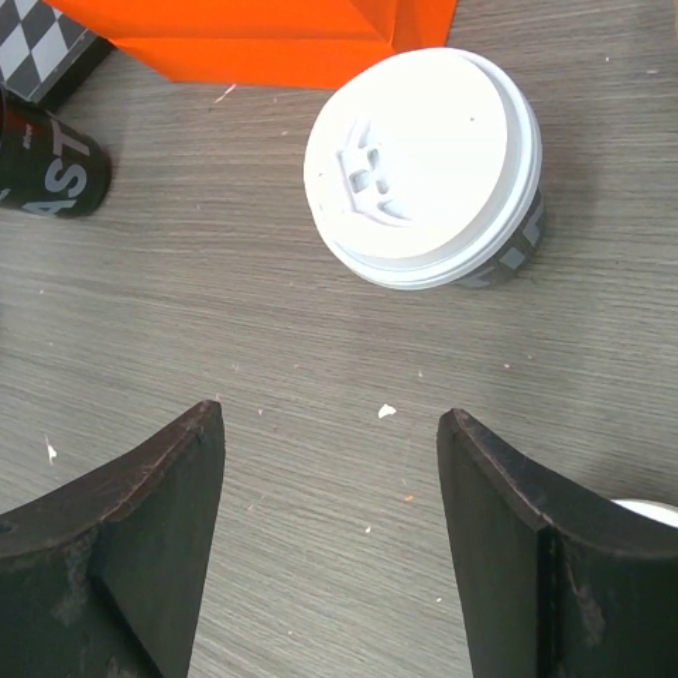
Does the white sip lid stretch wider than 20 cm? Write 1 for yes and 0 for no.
0
